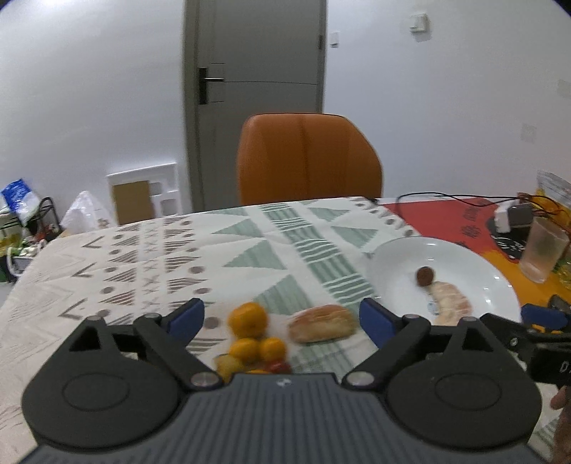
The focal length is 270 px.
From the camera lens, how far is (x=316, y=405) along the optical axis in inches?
1.98

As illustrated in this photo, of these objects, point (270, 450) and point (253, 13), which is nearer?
point (270, 450)

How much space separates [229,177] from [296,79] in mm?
765

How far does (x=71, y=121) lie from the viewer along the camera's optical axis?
3.596 ft

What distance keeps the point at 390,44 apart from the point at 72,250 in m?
1.352

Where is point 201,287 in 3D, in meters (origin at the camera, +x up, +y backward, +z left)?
(-0.057, -0.295, 0.095)

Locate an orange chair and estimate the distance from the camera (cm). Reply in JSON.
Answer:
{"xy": [308, 161], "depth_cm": 77.6}

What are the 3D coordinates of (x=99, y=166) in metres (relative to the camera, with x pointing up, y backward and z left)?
(0.443, -1.303, 1.125)

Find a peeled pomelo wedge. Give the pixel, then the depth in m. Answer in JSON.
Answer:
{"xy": [450, 301], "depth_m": 0.256}

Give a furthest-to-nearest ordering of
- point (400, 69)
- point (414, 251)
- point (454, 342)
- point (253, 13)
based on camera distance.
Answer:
1. point (253, 13)
2. point (400, 69)
3. point (414, 251)
4. point (454, 342)

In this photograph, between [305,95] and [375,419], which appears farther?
[305,95]

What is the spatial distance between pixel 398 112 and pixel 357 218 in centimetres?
84.0

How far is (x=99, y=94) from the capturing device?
3.603ft

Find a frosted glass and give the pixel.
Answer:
(542, 250)

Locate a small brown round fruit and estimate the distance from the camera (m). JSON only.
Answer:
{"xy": [424, 276], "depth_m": 0.298}

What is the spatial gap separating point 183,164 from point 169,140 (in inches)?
6.99

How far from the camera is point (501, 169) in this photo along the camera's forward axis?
59.7 cm

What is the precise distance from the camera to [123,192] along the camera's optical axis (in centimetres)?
138.9

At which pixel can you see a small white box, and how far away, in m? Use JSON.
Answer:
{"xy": [503, 218], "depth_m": 0.441}

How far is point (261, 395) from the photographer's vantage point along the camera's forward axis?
2.12 inches

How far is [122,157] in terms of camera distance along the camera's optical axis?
1340 mm

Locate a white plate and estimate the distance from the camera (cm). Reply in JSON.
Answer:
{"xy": [481, 271], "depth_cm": 28.7}

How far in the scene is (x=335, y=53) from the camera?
131.0 centimetres
